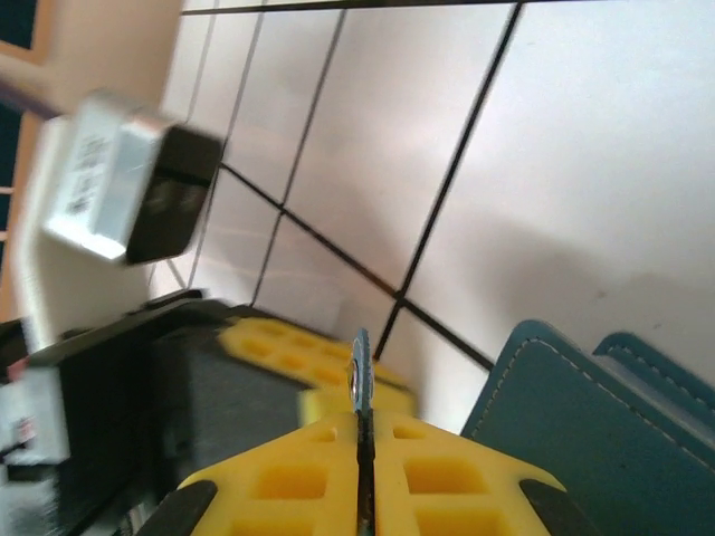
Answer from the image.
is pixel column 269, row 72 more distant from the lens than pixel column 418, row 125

Yes

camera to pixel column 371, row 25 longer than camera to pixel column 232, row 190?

No

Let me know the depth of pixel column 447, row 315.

Close to 13.9cm.

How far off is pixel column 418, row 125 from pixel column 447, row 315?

roughly 6.9cm

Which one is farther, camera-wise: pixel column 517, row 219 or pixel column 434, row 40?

That would be pixel column 434, row 40.

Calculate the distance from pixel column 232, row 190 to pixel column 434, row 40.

Looks like 16.8cm.

